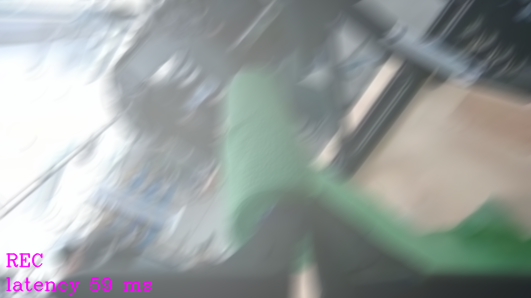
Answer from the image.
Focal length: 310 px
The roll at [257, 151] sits 11 centimetres from the camera.
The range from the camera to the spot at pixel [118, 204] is 354 centimetres.
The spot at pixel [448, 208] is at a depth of 38 centimetres.
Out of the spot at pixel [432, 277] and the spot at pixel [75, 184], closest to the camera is the spot at pixel [432, 277].
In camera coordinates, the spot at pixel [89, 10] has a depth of 406 centimetres.
